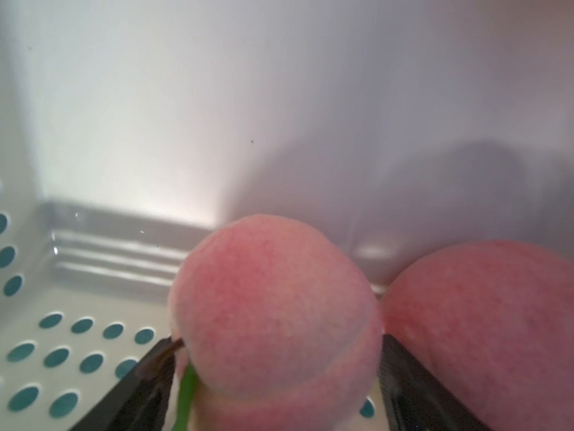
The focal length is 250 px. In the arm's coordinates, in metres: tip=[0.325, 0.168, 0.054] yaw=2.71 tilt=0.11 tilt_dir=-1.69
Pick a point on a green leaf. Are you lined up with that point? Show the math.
Green leaf: pixel (185, 408)
Where the gripper would land: (272, 358)
Error right in the picture ~ -0.027 m
Error up in the picture ~ -0.001 m
Picture right, in the arm's axes = (cos(yaw), sin(yaw)) = (cos(2.71), sin(2.71)) = (-0.908, 0.418)
Picture up, in the arm's axes = (-sin(yaw), cos(yaw)) = (-0.418, -0.908)
Move = error right * picture right + error up * picture up = -0.027 * (-0.908, 0.418) + (-0.001) * (-0.418, -0.908) = (0.025, -0.010) m
Target = tip + move = (0.325, 0.168) + (0.025, -0.010) = (0.350, 0.158) m
Distance to move = sqrt(0.025**2 + (-0.010)**2) = 0.027 m
Lined up (within 0.02 m)? 0.027 >= 0.02, so no
